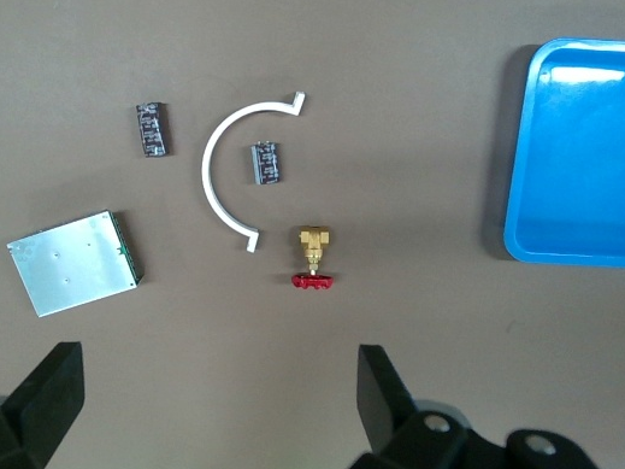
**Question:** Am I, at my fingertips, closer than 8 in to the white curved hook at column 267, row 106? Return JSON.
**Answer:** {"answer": false}

